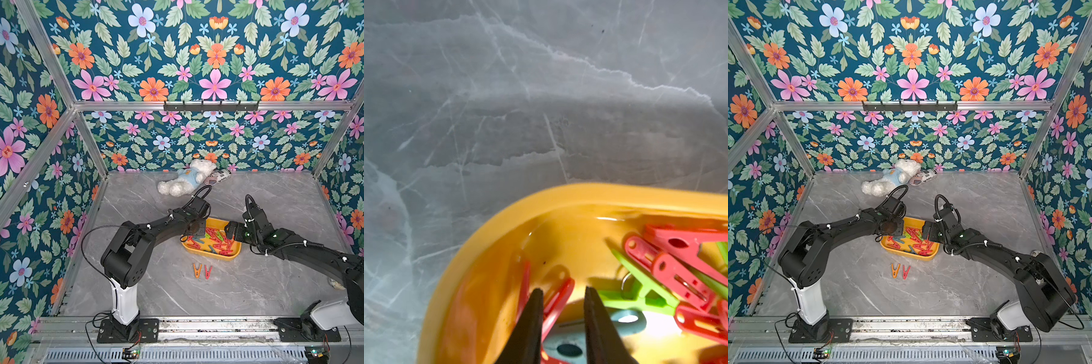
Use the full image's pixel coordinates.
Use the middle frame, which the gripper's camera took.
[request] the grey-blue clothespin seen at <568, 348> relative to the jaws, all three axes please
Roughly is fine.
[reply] 0 cm right; 4 cm down; 0 cm forward
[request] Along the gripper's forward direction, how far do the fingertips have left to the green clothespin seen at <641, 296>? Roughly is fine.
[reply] about 1 cm
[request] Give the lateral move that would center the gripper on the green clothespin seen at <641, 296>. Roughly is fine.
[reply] 4 cm right
